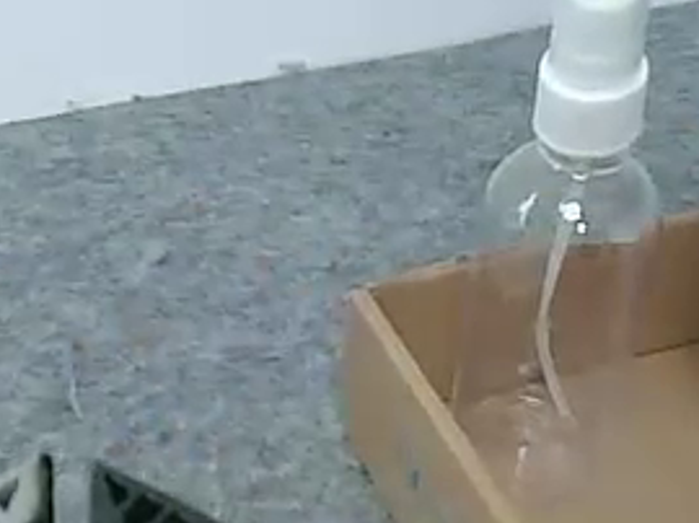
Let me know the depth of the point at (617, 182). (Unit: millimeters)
~304 mm

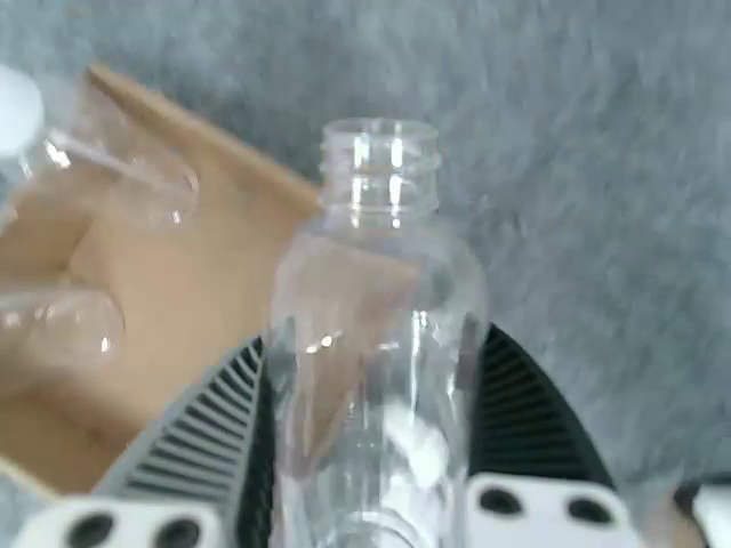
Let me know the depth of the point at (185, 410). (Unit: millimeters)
~115 mm

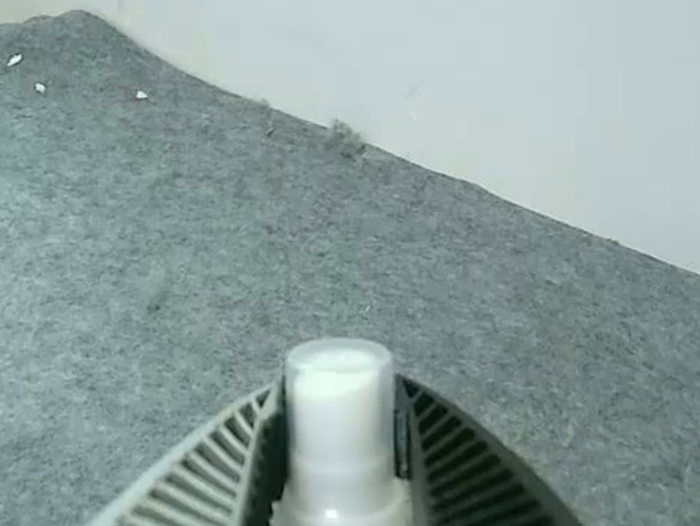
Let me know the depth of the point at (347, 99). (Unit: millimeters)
~482 mm

